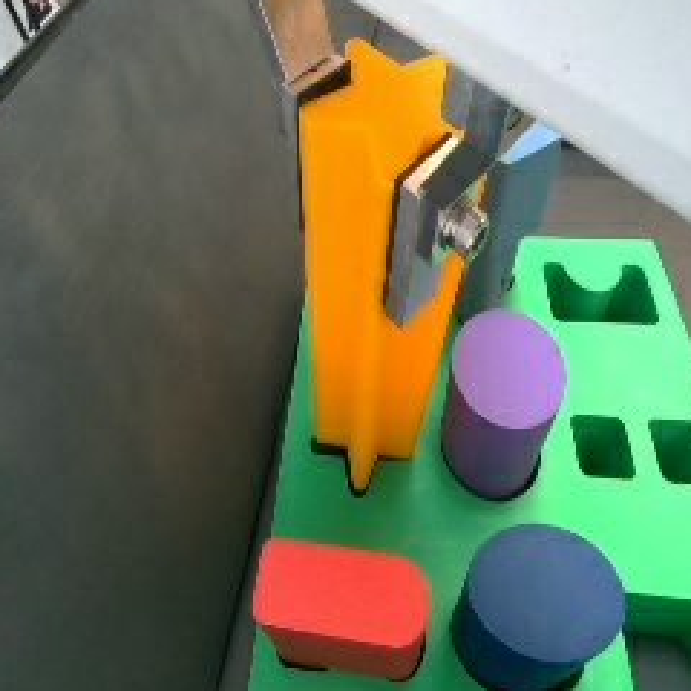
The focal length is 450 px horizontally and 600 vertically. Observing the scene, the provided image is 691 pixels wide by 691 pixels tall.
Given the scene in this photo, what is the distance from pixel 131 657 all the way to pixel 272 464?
11.4 cm

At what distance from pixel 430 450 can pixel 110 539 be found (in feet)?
0.53

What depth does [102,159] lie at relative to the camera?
0.26 m

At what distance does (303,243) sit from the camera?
0.36 meters

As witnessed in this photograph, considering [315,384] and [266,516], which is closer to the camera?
[315,384]

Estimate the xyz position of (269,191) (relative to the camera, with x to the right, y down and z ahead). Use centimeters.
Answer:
(-6.0, -9.0, 35.0)

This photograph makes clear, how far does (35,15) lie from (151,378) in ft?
1.12

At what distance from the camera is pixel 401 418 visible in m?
0.22

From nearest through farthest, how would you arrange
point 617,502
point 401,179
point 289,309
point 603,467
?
1. point 401,179
2. point 617,502
3. point 603,467
4. point 289,309

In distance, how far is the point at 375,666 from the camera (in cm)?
17.5

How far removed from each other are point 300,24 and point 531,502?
191 millimetres

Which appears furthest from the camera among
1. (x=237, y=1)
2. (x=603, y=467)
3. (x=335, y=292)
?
(x=237, y=1)

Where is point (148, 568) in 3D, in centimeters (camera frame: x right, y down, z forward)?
(-9.9, 8.4, 22.2)

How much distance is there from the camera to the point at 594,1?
0.213 feet

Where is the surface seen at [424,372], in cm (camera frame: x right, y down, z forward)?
(3.4, 0.9, 19.5)

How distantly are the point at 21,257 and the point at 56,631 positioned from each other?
13.2 cm

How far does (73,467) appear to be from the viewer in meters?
0.21

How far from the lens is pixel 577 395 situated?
0.825 ft

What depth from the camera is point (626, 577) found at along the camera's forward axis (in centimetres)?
20.7

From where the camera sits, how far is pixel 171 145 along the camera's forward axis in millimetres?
293

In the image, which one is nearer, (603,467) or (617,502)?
(617,502)

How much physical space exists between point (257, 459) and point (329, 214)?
0.556ft
